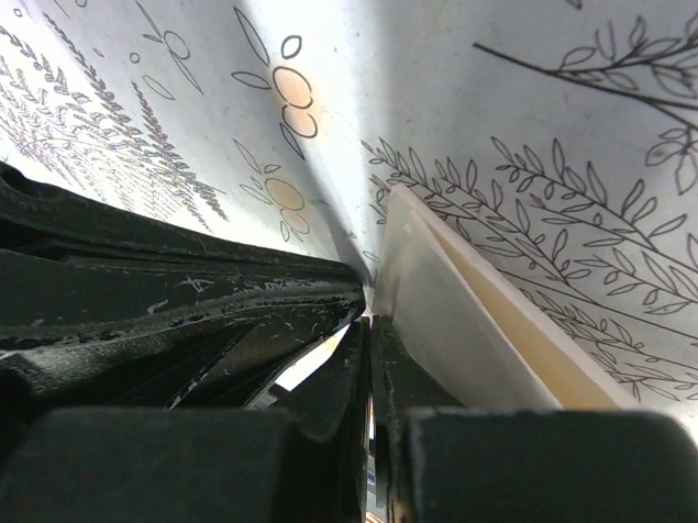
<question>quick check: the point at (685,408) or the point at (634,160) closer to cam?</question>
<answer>point at (634,160)</answer>
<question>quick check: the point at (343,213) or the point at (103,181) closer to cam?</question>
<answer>point at (343,213)</answer>
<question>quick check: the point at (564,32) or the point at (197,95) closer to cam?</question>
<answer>point at (564,32)</answer>
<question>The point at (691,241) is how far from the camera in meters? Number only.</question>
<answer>0.068</answer>
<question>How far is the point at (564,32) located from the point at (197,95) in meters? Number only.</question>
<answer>0.086</answer>
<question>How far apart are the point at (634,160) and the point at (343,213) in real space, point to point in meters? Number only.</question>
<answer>0.067</answer>
